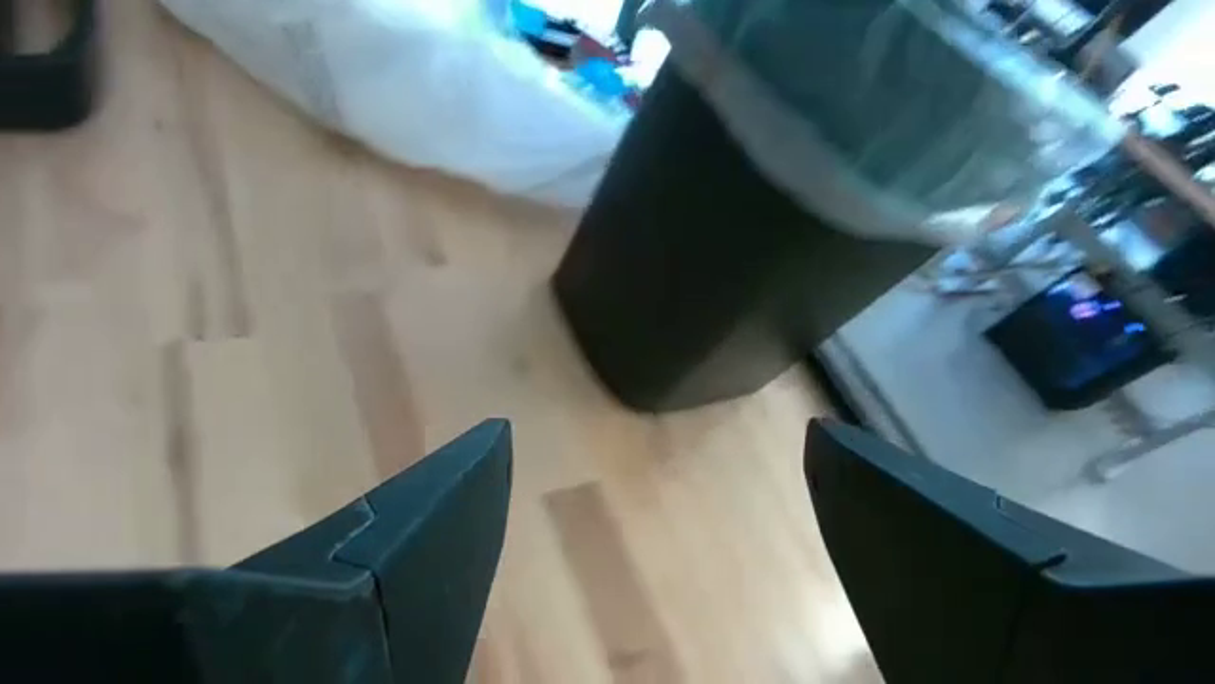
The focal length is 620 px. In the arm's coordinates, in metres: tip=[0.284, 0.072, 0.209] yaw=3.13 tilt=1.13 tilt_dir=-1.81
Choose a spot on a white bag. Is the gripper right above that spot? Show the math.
White bag: pixel (403, 69)
Spot straight below the gripper: below the image
Gap right in the image ≈ -0.096 m
Gap up in the image ≈ 0.384 m
Image right, in the arm's axes = (cos(yaw), sin(yaw)) = (cos(3.13), sin(3.13)) = (-1.000, 0.012)
Image up, in the arm's axes = (-sin(yaw), cos(yaw)) = (-0.012, -1.000)
Move = gap right · image right + gap up · image up = -0.096 · (-1.000, 0.012) + 0.384 · (-0.012, -1.000) = (0.091, -0.385) m
New position = tip + move = (0.284, 0.072) + (0.091, -0.385) = (0.375, -0.313) m
Distance to move = √(0.091² + (-0.385)²) = 0.396 m
Lined up (within 0.02 m)? 0.396 ≥ 0.02, so no
